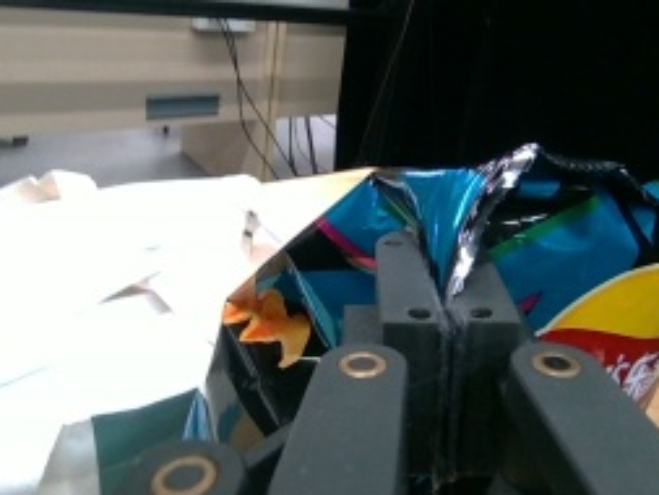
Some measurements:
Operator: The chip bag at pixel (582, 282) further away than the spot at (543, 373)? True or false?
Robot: true
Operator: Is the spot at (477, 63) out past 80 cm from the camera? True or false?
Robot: true
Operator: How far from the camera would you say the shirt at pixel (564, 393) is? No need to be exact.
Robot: This photo doesn't show any shirt.
